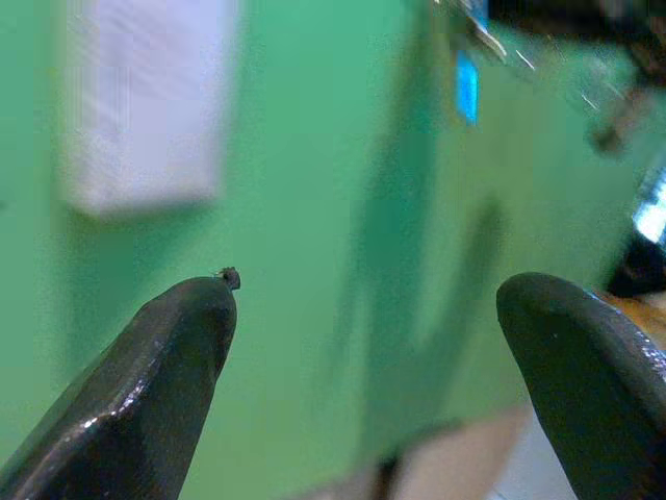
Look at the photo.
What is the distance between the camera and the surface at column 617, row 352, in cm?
6.7cm.
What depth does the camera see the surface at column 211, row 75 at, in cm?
12.7cm.
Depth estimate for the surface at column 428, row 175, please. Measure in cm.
23.5cm.
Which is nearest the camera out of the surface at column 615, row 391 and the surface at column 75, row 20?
The surface at column 615, row 391.
